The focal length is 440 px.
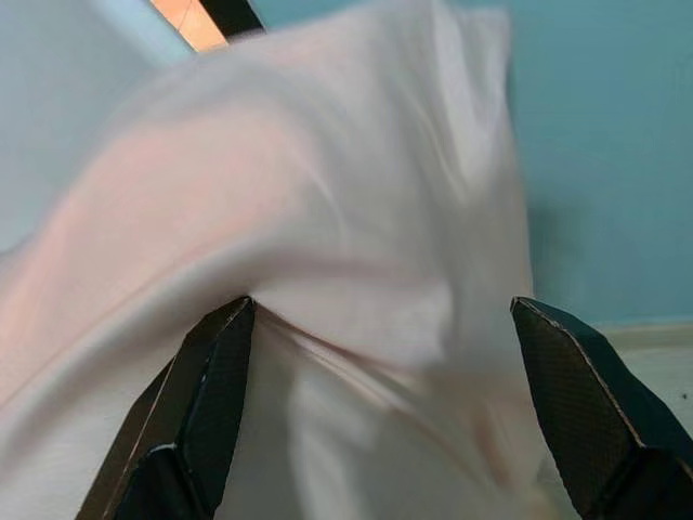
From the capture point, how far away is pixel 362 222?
0.370ft

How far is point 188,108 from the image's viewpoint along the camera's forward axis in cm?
12.0

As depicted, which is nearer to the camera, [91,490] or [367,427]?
[91,490]

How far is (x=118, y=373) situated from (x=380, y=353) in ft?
0.207

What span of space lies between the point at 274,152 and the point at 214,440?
0.066 meters

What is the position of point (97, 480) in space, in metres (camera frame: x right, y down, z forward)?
(-0.036, 0.032, 0.062)

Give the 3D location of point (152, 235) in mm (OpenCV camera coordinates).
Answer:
(-45, -4, 101)

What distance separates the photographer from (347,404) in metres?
0.111

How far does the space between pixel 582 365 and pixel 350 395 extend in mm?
55

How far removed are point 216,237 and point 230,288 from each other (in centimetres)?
1.2

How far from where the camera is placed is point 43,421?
0.084 meters

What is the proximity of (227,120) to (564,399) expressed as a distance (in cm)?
10.1

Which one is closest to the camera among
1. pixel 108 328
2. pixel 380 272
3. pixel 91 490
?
pixel 91 490

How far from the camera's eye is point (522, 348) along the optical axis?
0.363 feet

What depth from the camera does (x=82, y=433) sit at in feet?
0.289

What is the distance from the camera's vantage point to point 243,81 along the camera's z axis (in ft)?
0.410

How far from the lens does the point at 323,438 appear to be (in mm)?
106

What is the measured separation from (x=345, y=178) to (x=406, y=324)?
0.144 feet

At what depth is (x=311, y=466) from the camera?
104 mm

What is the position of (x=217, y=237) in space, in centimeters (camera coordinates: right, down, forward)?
(-2.9, -0.4, 9.7)

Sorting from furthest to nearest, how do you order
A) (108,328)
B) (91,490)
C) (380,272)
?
1. (380,272)
2. (108,328)
3. (91,490)

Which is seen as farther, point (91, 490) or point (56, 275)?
point (56, 275)
